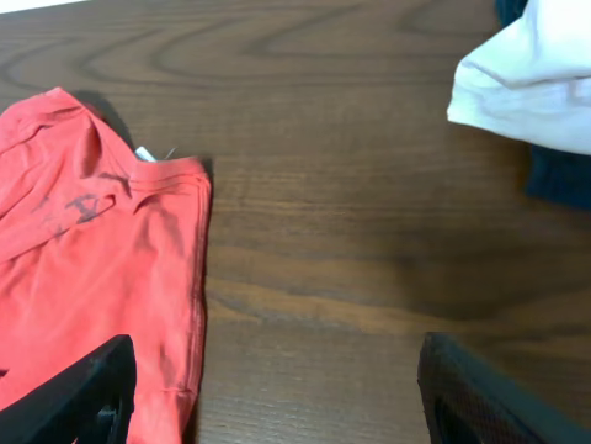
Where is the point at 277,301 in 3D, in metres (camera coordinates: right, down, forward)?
(-0.012, 0.053, 0.270)

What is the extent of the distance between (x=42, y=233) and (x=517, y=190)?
1.222ft

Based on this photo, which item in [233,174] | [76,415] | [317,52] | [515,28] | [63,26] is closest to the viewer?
[76,415]

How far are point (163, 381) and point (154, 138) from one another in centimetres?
20.8

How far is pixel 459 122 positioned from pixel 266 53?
0.19 meters

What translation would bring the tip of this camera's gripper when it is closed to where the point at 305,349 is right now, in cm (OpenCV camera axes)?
(1.2, 4.6, 15.9)

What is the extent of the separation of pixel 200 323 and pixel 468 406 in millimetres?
220

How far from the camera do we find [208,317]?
10.84 inches

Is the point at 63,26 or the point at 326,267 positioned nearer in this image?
the point at 326,267

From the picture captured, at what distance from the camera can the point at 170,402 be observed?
0.25m

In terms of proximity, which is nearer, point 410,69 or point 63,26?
point 410,69

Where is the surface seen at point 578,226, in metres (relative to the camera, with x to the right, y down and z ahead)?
(0.171, 0.003, 0.249)

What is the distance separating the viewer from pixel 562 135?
0.761 ft

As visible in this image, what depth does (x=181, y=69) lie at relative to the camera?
0.38m

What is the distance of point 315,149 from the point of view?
31.2 cm

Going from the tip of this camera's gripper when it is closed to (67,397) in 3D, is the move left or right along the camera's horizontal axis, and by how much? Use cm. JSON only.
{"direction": "left", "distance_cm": 3.3}

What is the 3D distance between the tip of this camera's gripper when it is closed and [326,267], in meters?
0.18

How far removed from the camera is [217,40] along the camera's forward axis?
388 mm

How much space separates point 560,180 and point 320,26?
0.781 feet

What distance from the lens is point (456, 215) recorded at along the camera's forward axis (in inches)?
10.55

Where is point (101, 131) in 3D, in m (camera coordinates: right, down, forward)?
(-0.180, -0.084, 0.361)

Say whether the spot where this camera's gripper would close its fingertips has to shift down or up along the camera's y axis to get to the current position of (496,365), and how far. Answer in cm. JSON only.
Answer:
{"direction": "down", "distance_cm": 4.6}

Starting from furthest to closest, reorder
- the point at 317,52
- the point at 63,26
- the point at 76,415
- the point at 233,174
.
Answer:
the point at 63,26, the point at 317,52, the point at 233,174, the point at 76,415

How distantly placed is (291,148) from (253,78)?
89 millimetres

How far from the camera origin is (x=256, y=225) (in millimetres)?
296

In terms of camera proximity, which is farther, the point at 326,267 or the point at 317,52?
the point at 317,52

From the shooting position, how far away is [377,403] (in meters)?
0.23
